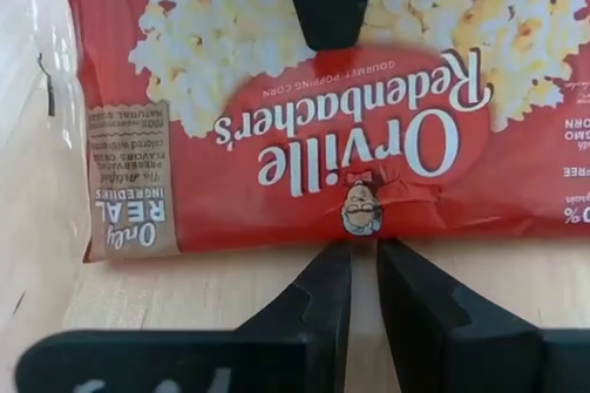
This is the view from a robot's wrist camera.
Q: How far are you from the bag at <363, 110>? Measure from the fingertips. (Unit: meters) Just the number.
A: 0.039
